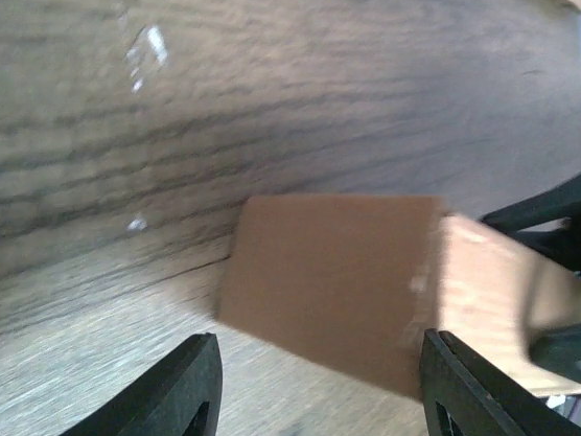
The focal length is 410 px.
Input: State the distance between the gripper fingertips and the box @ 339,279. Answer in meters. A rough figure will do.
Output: 0.03 m
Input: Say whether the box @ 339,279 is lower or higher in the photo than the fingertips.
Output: higher
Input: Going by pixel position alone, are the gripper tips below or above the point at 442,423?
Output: above
